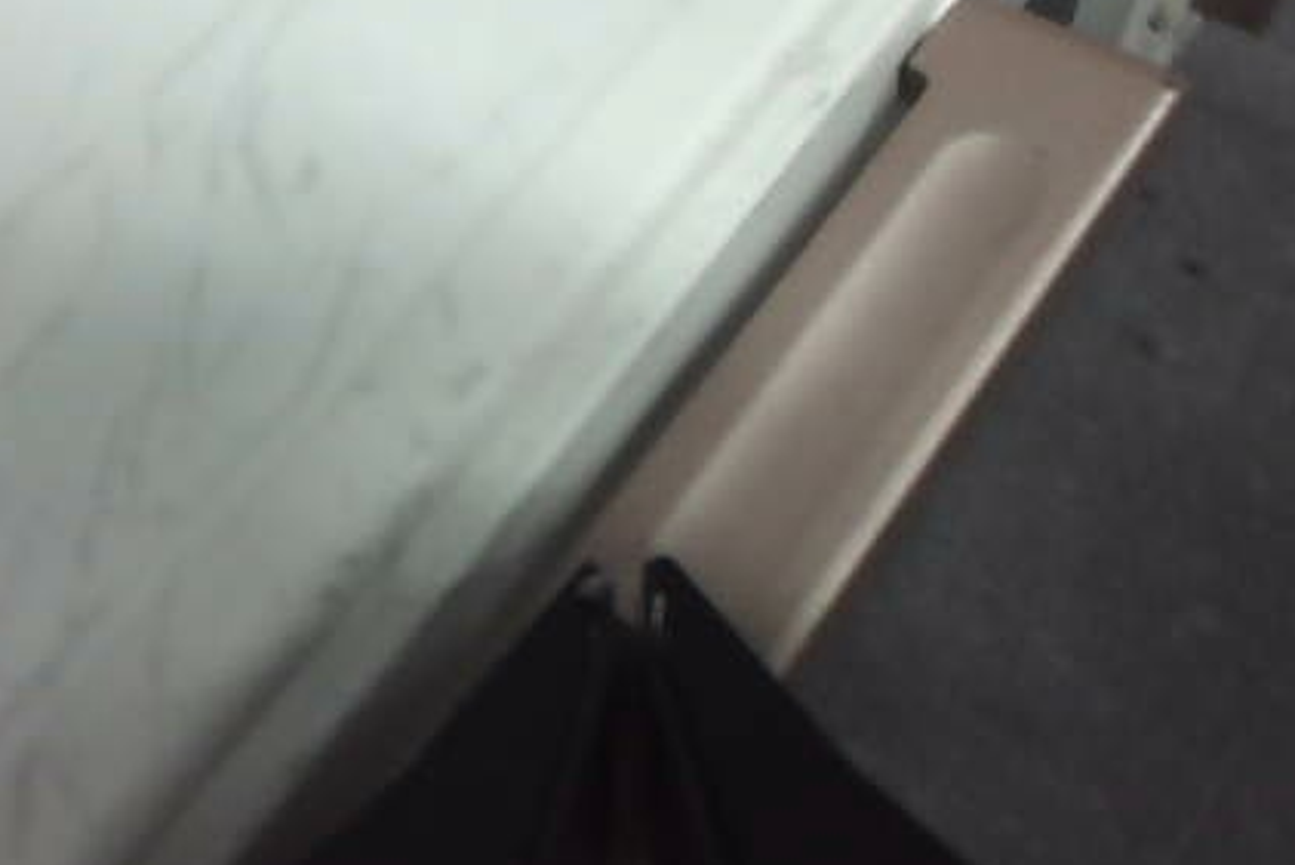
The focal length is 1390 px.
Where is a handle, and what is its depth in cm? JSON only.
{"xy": [915, 300], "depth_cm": 13.2}
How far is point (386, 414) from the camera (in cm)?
12.7
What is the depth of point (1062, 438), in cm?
33.0
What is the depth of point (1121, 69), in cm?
14.2
